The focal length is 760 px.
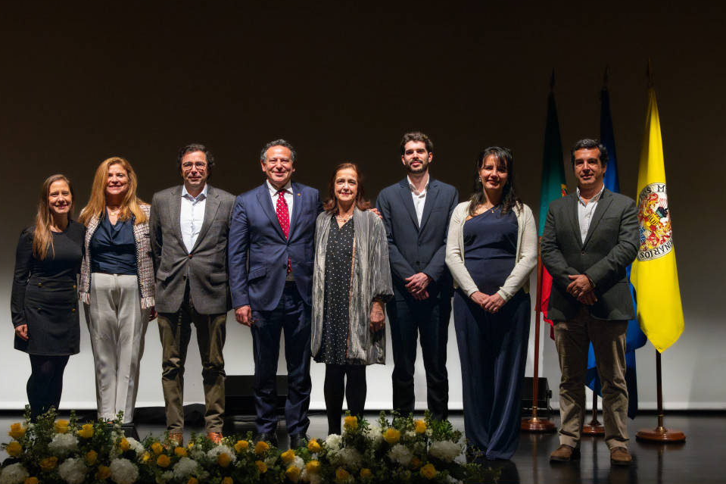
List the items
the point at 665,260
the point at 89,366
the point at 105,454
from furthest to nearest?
1. the point at 89,366
2. the point at 665,260
3. the point at 105,454

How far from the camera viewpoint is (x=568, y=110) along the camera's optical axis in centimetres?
595

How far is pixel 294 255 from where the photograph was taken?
4103 mm

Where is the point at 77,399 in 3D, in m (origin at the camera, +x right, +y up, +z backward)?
(-2.18, -1.20, -5.79)

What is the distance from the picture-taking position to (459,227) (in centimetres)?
402

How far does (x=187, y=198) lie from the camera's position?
4198 millimetres

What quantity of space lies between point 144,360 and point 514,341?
125 inches

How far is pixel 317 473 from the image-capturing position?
10.9 feet

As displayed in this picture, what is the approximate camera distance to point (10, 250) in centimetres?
586

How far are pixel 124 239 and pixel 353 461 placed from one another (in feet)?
6.17

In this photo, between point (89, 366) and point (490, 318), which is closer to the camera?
point (490, 318)

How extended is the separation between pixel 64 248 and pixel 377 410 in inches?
106

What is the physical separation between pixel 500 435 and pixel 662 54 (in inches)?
140

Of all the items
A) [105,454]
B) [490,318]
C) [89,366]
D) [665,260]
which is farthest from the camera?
[89,366]

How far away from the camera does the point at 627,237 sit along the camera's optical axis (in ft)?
12.7

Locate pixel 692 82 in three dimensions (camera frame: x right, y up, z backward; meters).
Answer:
(2.55, 1.23, -5.90)

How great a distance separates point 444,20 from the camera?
5.96 metres

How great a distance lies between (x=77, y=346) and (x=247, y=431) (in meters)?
1.20

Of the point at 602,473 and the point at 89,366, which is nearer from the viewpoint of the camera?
the point at 602,473

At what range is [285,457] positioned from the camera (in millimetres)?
3320

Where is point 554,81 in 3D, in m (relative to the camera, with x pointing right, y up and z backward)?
(1.47, 1.23, -5.83)

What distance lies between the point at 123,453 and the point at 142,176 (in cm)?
302
